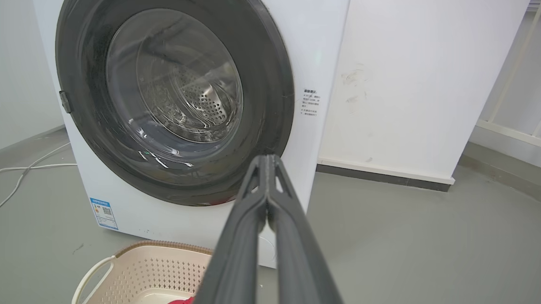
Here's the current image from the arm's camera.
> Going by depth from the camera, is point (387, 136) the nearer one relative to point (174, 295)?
Nope
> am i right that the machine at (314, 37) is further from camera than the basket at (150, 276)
Nope
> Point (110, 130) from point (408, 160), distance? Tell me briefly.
Straight-line distance, point (110, 130) to point (408, 160): 1118mm.
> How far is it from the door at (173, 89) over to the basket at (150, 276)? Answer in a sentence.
The basket at (150, 276) lies at a distance from the door at (173, 89) of about 455mm.
